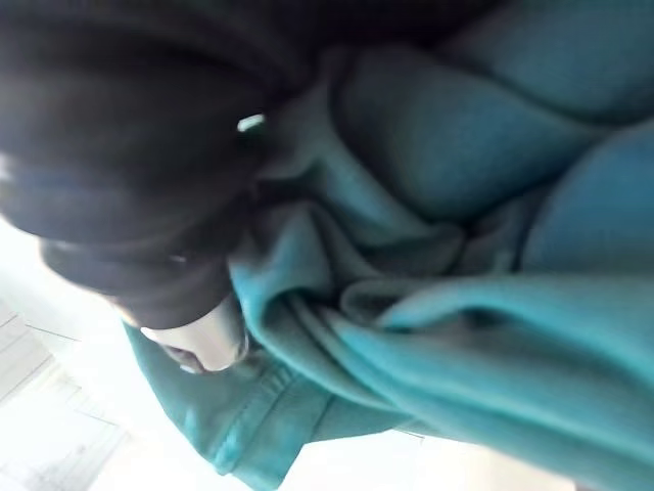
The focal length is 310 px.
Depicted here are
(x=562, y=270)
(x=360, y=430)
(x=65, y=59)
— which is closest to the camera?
(x=65, y=59)

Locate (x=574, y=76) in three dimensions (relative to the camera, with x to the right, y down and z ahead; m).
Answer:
(0.054, -0.038, 0.064)

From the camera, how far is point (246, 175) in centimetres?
6.6

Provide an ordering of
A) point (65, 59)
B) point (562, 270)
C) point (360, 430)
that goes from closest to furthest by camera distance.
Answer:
point (65, 59), point (562, 270), point (360, 430)

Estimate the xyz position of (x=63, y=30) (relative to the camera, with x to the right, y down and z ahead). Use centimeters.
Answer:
(-3.1, -2.8, 3.6)

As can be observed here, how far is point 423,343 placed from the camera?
0.206 feet

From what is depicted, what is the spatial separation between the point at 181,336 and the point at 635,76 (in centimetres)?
12.0

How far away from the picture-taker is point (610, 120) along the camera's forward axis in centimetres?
6.1

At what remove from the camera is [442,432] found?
67mm

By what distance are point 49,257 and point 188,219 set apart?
0.03m

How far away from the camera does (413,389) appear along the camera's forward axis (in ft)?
0.22

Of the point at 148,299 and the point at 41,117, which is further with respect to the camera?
the point at 148,299

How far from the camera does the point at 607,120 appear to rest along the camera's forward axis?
6.1cm

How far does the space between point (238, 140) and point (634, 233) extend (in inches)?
2.96

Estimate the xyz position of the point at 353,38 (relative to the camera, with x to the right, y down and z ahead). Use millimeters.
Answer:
(7, -45, 63)

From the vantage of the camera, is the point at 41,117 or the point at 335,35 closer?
the point at 41,117

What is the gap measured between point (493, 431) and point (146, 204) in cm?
8.0

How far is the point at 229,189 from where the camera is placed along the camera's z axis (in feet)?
0.21

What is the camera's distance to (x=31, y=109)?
0.04m

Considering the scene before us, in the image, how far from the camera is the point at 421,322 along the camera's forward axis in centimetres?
6.3

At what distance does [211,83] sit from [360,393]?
7.4 centimetres
